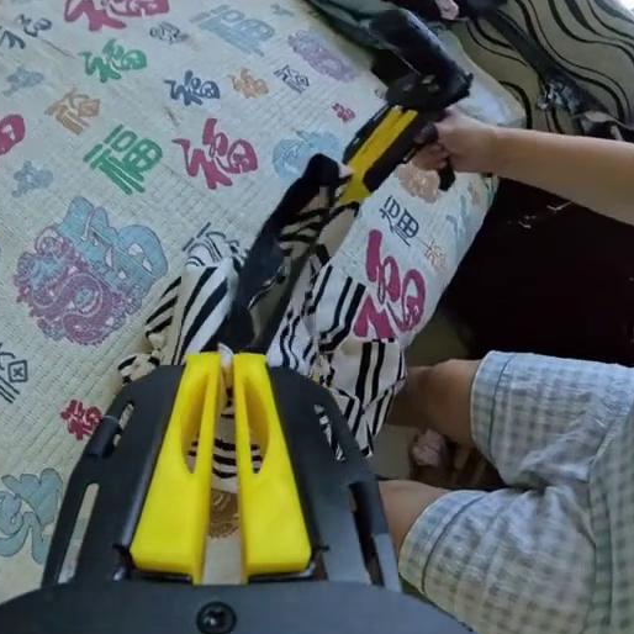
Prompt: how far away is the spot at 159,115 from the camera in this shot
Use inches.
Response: I'd estimate 18.5 in.

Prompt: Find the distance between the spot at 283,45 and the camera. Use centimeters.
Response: Around 61.8 cm.

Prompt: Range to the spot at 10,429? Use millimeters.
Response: I'd estimate 313 mm.

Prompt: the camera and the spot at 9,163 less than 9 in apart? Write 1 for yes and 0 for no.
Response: 0

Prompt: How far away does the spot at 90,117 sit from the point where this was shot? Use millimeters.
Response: Around 425 mm.

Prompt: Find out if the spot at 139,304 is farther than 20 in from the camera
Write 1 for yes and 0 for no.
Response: 0

